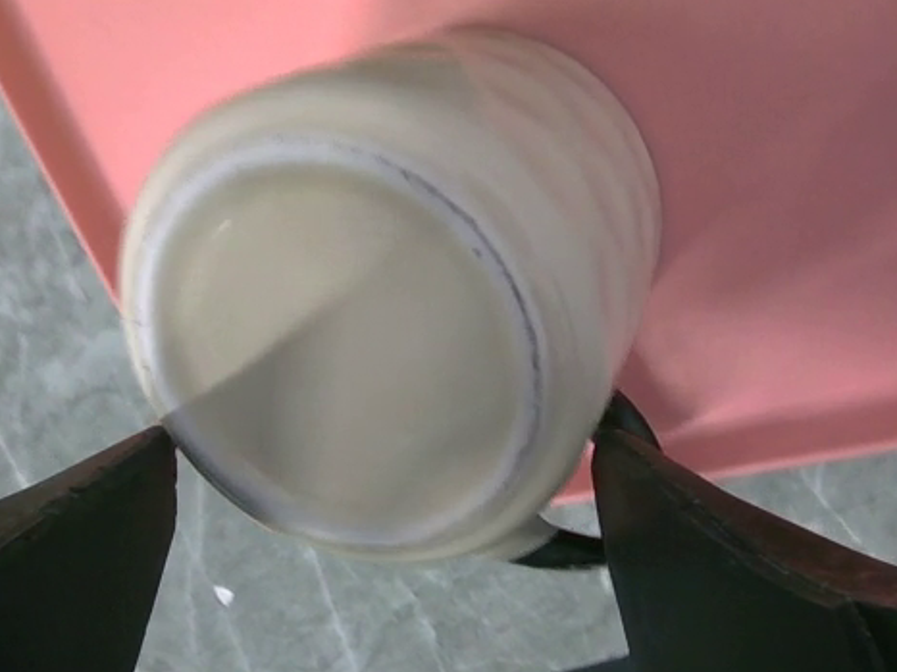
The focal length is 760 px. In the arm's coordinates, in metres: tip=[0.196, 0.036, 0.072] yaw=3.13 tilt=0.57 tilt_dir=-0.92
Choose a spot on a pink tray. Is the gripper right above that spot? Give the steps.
Pink tray: at (859, 185)
Going straight down, the gripper lands at: (383, 448)
Offset right in the image ≈ 0.080 m
Offset up in the image ≈ 0.045 m
Image right, in the arm's axes = (cos(yaw), sin(yaw)) = (cos(3.13), sin(3.13)) = (-1.000, 0.012)
Image up, in the arm's axes = (-sin(yaw), cos(yaw)) = (-0.012, -1.000)
Move = offset right × image right + offset up × image up = 0.080 × (-1.000, 0.012) + 0.045 × (-0.012, -1.000) = (-0.081, -0.044) m
Target = tip + move = (0.196, 0.036) + (-0.081, -0.044) = (0.115, -0.008) m
Length of the move = √((-0.081)² + (-0.044)²) = 0.092 m
Lined up (within 0.02 m)? 0.092 ≥ 0.02, so no
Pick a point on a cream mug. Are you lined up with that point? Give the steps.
Cream mug: at (358, 359)
Going straight down, the gripper lands at: (383, 448)
Offset right in the image ≈ 0.006 m (measured in the arm's xy plane; from this camera angle, the point appears left of the landing spot)
Offset up in the image ≈ 0.029 m
Image right, in the arm's axes = (cos(yaw), sin(yaw)) = (cos(3.13), sin(3.13)) = (-1.000, 0.012)
Image up, in the arm's axes = (-sin(yaw), cos(yaw)) = (-0.012, -1.000)
Move = offset right × image right + offset up × image up = 0.006 × (-1.000, 0.012) + 0.029 × (-0.012, -1.000) = (-0.006, -0.029) m
Target = tip + move = (0.196, 0.036) + (-0.006, -0.029) = (0.190, 0.007) m
Length of the move = √((-0.006)² + (-0.029)²) = 0.030 m
Lined up (within 0.02 m)? 0.030 ≥ 0.02, so no
